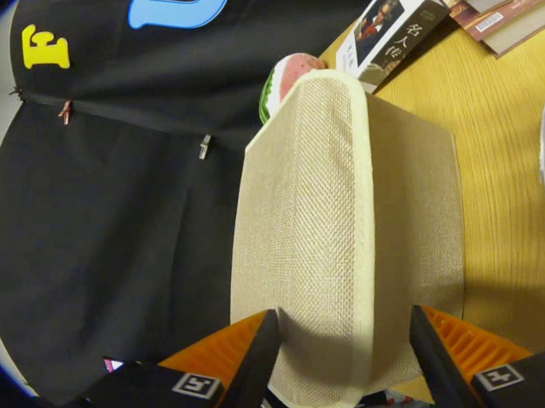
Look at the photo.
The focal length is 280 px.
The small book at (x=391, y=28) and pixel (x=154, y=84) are 91.4 centimetres apart.
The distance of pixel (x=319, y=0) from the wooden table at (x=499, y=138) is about 65.0 centimetres.
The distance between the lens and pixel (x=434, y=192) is 20.8 centimetres.
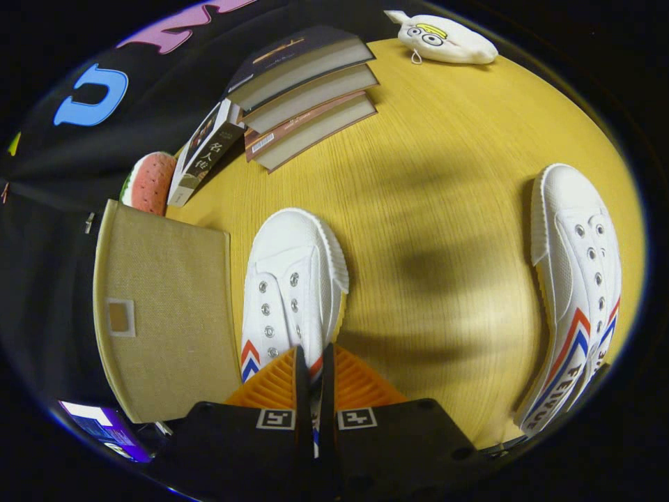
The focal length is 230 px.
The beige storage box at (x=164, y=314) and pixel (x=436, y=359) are 26.2 centimetres apart.
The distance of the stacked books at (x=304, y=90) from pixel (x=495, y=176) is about 21.7 centimetres.
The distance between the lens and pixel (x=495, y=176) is 15.7 centimetres.
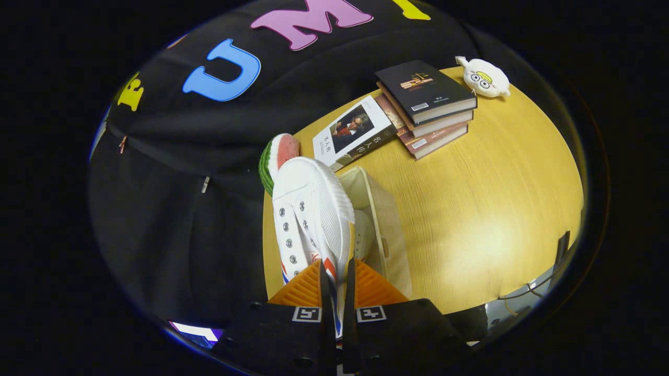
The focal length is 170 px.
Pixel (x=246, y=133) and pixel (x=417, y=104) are 76.1 centimetres apart.
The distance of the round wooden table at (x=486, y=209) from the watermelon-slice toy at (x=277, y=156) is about 61.3 centimetres.
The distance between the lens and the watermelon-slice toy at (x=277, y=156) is 53.7 centimetres.
